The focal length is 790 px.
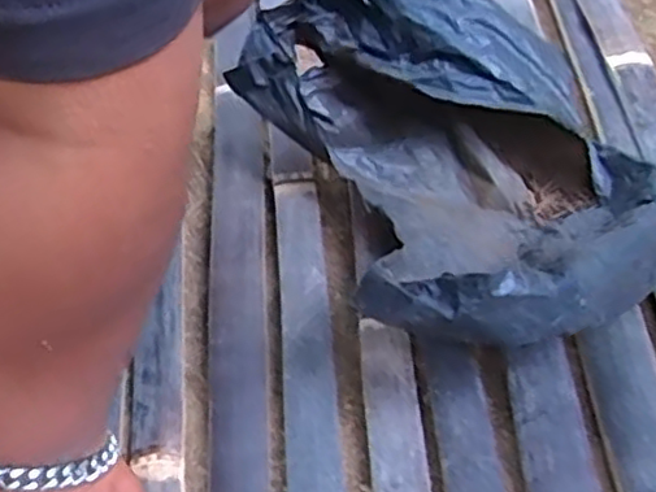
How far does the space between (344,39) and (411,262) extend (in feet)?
0.55

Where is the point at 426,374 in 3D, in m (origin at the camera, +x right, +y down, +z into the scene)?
(0.058, 0.076, 0.464)

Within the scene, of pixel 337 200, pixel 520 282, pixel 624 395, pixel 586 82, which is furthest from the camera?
pixel 586 82

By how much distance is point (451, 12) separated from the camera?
521 millimetres

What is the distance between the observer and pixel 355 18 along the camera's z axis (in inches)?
21.44

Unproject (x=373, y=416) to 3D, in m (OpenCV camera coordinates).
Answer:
(0.026, 0.097, 0.446)

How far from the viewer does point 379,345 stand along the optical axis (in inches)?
18.69

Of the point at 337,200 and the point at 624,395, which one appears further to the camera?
the point at 337,200

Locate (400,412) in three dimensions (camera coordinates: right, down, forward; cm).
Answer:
(4.1, 9.5, 44.7)

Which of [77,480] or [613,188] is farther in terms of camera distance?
[613,188]

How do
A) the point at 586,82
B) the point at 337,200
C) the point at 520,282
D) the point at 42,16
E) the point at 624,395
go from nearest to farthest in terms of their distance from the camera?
the point at 42,16 < the point at 520,282 < the point at 624,395 < the point at 337,200 < the point at 586,82

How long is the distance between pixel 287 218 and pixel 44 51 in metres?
0.35

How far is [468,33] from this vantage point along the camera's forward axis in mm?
519

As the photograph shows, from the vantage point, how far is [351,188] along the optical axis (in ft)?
1.87

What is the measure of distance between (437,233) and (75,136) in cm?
31.6

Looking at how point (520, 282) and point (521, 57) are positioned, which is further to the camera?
point (521, 57)

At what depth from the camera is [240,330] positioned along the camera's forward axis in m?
0.49

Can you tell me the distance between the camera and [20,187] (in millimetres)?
236

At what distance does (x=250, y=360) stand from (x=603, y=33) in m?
0.44

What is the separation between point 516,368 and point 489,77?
0.19m

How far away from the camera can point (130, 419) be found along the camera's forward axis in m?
0.45

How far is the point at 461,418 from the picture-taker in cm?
44.1

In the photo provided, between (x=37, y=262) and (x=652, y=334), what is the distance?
0.39 m
